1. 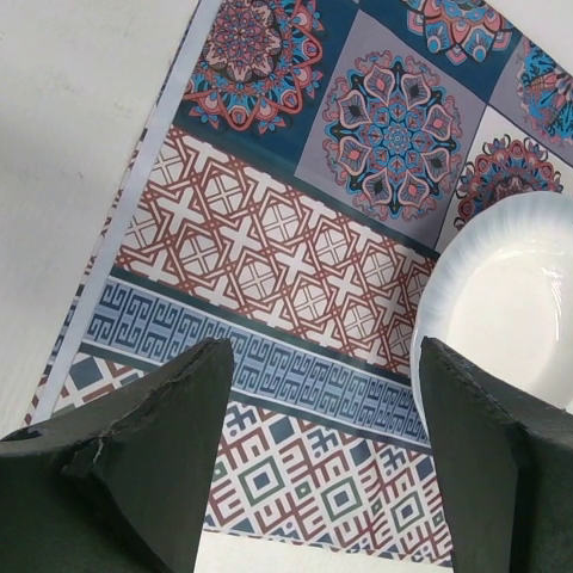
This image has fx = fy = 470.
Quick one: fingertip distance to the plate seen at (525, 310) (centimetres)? 26.4
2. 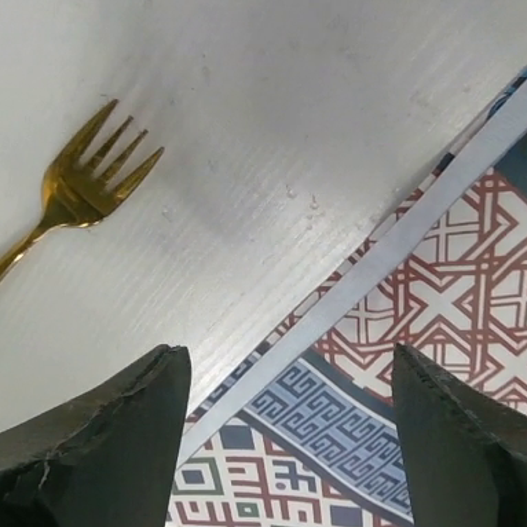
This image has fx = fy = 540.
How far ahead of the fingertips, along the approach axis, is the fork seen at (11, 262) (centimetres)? 4.9
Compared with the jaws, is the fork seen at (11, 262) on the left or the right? left
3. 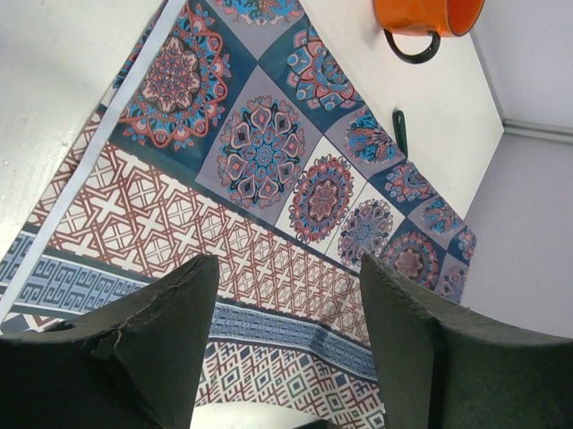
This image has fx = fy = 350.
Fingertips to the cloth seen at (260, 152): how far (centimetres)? 20.6
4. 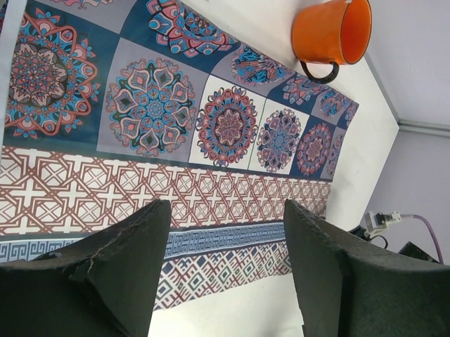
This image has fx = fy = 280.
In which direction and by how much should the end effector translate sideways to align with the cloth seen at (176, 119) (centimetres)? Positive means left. 6.2
